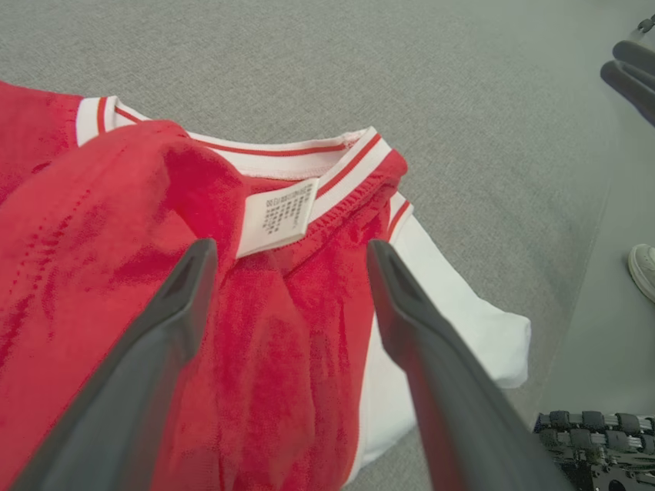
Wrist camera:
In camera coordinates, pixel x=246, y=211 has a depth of 15.1 centimeters.
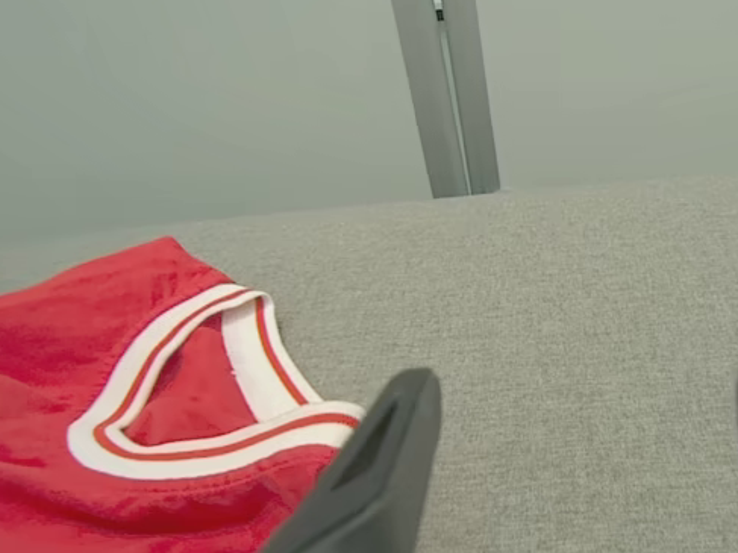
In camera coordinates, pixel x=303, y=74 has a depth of 71.9 centimeters.
